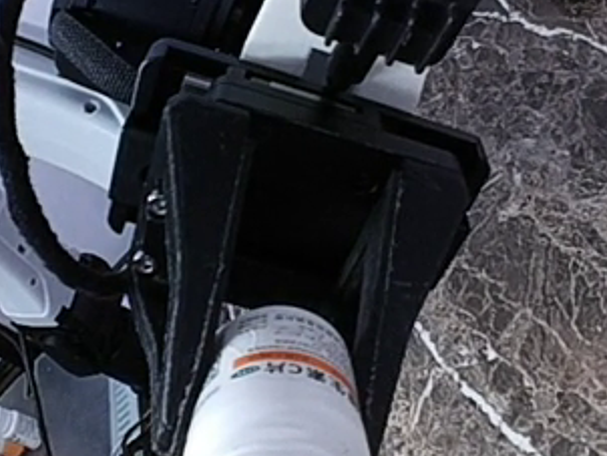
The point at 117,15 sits 23.4 cm from the camera.
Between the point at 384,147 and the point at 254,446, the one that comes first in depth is the point at 254,446.
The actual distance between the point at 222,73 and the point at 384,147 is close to 5.0 cm.
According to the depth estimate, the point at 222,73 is 18.4 cm from the camera.
